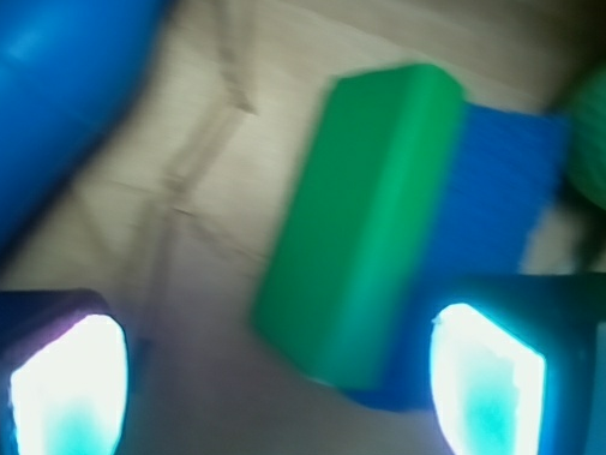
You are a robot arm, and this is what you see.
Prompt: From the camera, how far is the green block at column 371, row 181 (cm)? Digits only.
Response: 7.8

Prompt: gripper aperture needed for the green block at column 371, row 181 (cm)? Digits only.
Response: 3.0

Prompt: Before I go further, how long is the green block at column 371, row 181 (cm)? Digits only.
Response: 6.4

